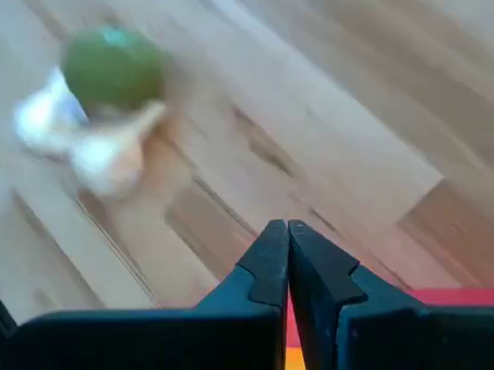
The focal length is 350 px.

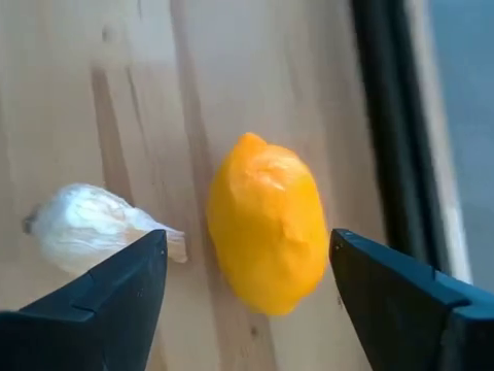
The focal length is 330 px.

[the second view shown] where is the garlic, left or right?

left

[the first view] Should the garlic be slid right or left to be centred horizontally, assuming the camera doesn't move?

right

